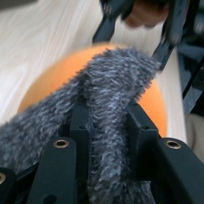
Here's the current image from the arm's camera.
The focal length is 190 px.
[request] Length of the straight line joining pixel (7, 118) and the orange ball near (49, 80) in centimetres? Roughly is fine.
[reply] 9 centimeters.
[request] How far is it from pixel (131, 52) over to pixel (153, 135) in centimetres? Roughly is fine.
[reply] 6 centimeters.
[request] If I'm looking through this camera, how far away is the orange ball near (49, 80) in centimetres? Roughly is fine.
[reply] 14 centimeters.
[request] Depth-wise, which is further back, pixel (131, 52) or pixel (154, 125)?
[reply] Pixel (131, 52).
